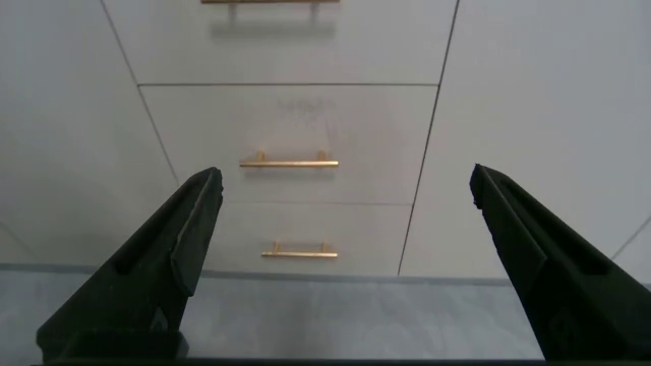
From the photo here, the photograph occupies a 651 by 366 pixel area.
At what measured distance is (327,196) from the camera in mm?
603

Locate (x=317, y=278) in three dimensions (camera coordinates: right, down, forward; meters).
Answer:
(-0.014, 0.242, 0.837)

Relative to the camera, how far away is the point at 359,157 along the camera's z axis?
21.20 inches

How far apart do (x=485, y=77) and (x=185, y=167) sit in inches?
18.75

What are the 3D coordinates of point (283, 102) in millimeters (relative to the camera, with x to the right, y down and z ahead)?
(-57, -113, 472)

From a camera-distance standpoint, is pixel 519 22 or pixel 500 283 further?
pixel 500 283

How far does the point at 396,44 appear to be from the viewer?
413mm

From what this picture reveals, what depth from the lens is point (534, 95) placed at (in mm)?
458

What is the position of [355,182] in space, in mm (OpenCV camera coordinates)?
(55, 1, 578)

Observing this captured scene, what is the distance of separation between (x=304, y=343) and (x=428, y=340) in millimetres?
274

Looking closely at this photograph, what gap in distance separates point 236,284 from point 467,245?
0.563 metres

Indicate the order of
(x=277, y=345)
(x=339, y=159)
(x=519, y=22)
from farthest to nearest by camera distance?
(x=277, y=345) > (x=339, y=159) > (x=519, y=22)

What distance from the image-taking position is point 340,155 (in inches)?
21.14

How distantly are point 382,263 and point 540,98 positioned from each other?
0.452m

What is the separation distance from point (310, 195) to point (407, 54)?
289mm

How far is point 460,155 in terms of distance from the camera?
0.534m

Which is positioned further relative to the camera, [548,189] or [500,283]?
[500,283]

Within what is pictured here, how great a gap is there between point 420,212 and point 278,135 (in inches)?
12.23

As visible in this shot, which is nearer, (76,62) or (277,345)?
(76,62)

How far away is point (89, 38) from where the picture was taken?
41.3 cm

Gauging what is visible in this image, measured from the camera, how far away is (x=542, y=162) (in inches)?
21.31

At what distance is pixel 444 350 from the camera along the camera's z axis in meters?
0.710

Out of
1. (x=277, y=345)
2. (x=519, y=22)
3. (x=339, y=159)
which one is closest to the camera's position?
(x=519, y=22)
